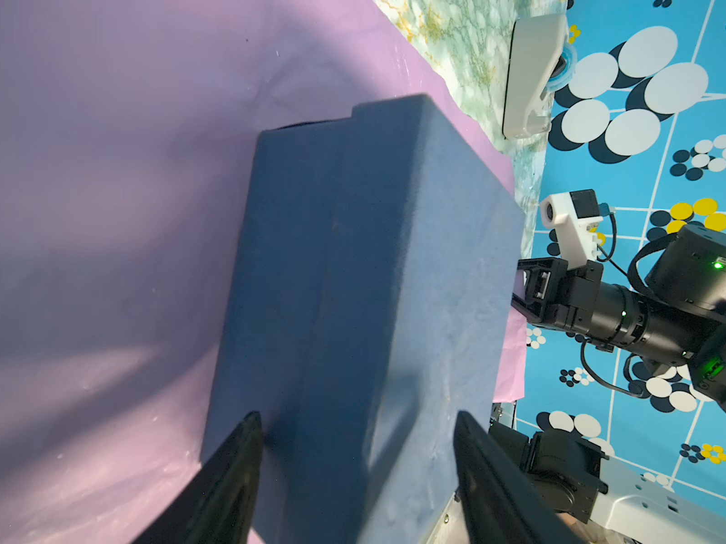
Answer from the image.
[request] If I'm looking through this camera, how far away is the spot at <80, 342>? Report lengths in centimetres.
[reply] The spot at <80, 342> sits about 8.6 centimetres away.
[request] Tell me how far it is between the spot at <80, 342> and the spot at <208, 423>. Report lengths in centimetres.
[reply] Just about 5.3 centimetres.
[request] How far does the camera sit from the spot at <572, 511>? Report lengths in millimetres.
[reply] Around 377 millimetres.
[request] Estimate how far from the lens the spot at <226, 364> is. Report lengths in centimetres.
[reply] The spot at <226, 364> sits about 11.5 centimetres away.
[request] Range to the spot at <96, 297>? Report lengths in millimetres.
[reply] Its depth is about 87 millimetres.
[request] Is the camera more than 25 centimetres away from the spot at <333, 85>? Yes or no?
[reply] no
